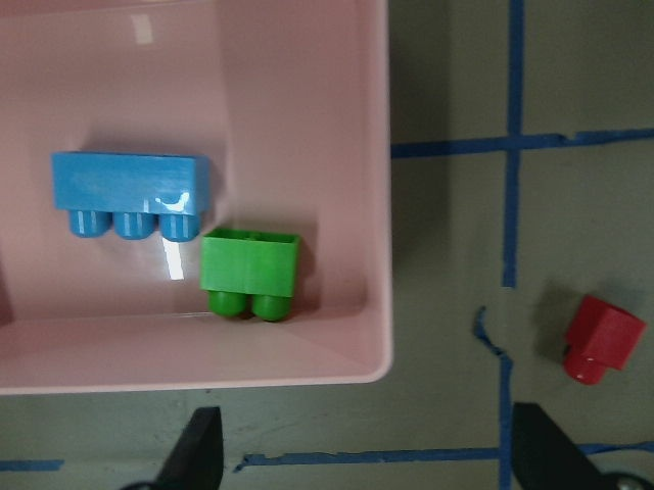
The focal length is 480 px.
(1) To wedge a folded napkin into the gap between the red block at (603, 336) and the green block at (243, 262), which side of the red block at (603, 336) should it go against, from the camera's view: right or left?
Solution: left
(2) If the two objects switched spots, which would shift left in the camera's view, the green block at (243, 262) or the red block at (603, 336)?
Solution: the red block
